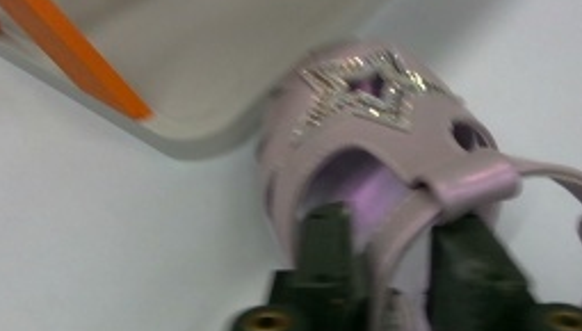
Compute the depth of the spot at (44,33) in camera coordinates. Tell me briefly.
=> Measured from the camera, the spot at (44,33) is 195 mm away.
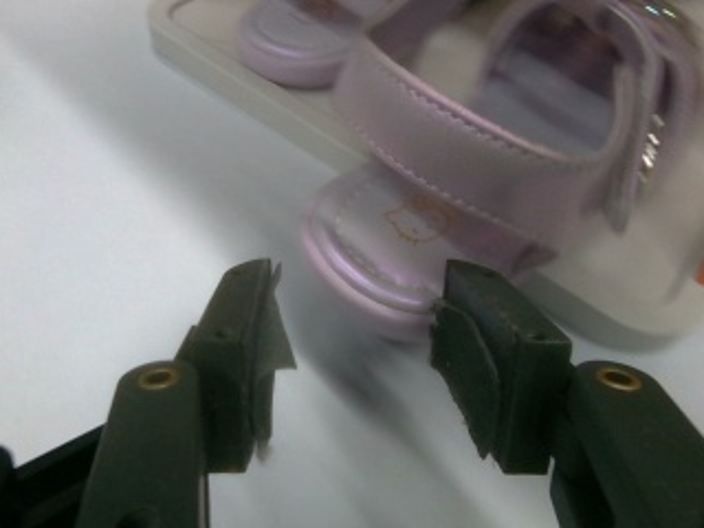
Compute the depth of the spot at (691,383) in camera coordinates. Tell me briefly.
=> Measured from the camera, the spot at (691,383) is 145 mm away.
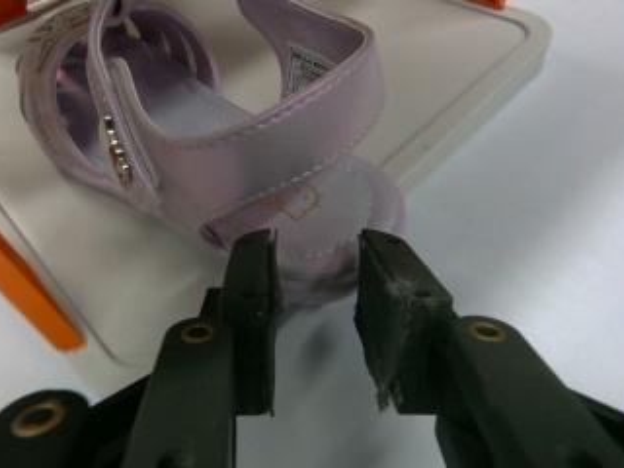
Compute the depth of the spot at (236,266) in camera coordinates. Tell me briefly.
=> Measured from the camera, the spot at (236,266) is 84 mm away.
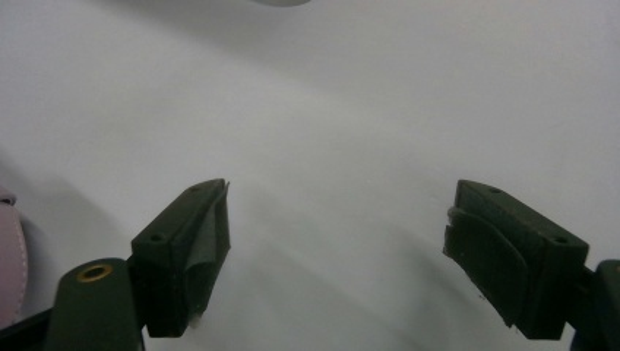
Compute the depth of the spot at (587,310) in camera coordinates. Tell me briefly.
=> Measured from the camera, the spot at (587,310) is 62 mm away.
